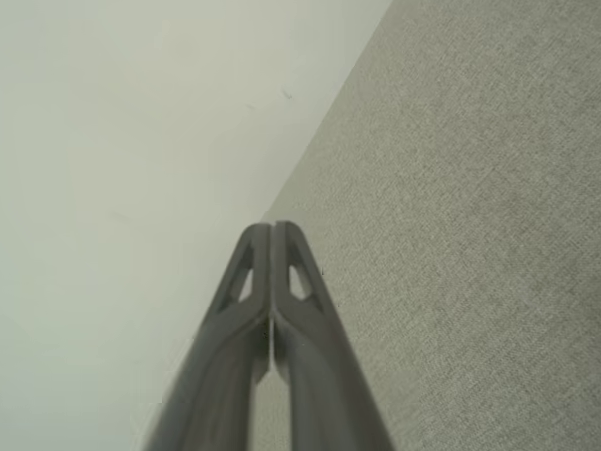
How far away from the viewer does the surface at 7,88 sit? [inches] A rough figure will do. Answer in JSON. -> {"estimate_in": 22}
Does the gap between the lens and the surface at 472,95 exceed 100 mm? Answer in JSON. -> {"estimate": true}
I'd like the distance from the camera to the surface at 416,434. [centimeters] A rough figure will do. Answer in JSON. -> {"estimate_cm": 22}
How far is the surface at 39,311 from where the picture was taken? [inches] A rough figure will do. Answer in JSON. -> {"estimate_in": 30}
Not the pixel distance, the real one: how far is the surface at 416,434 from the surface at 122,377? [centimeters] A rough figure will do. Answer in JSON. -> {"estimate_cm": 74}
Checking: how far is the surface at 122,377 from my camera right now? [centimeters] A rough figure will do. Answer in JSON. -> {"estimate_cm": 84}
